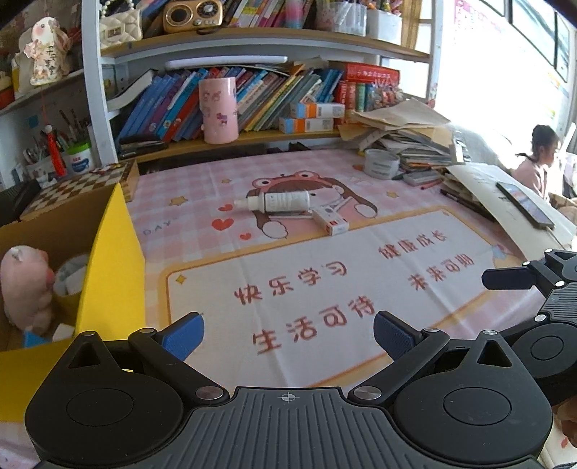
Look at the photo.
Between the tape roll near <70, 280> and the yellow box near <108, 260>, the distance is 142 millimetres.
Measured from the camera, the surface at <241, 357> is 228 millimetres away.
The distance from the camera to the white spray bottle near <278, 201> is 399 millimetres.
